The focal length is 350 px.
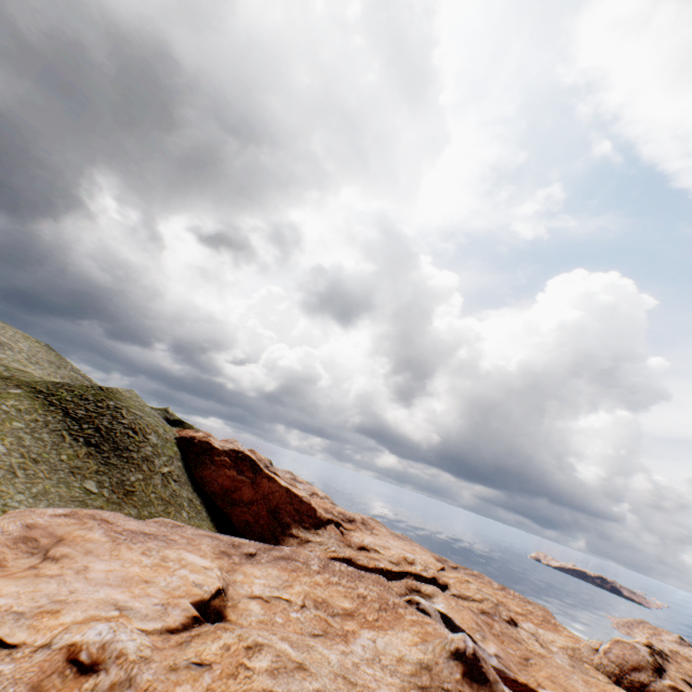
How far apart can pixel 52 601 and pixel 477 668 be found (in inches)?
1046

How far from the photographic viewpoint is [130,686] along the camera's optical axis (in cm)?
1334

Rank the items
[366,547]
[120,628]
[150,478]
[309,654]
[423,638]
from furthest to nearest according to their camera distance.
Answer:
[366,547]
[150,478]
[423,638]
[309,654]
[120,628]

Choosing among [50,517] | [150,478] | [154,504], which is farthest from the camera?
[150,478]

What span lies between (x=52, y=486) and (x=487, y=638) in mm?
41148

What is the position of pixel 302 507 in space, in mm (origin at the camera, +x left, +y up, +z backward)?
(6380, -23549, -50406)

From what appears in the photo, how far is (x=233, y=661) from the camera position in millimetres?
15594

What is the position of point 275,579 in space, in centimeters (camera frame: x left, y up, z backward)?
(606, -1994, -2961)

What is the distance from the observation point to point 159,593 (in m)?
20.6

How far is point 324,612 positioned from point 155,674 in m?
16.9

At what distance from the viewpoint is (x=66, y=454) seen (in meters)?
32.4

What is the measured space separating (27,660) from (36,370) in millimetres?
57009

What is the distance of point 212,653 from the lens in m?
15.8

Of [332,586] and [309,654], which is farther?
[332,586]

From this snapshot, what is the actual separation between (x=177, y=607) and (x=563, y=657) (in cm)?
4665

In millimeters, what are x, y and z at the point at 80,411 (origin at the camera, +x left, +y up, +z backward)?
(29321, -7226, -38219)

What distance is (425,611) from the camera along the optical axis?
105 ft

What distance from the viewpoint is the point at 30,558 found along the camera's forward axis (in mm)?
20062

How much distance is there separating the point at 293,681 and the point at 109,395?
40.4 metres

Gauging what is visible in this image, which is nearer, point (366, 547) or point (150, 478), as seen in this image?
point (150, 478)

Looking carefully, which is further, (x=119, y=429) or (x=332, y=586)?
(x=119, y=429)

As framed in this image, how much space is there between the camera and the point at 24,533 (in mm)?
20938

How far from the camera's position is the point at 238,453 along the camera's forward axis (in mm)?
48688
